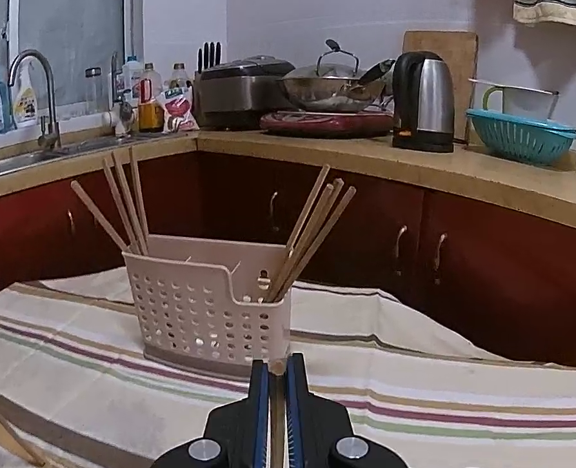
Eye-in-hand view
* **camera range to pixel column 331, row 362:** 45.6cm.
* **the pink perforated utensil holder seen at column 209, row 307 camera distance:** 40.0cm.
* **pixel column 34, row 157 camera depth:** 104.8cm.
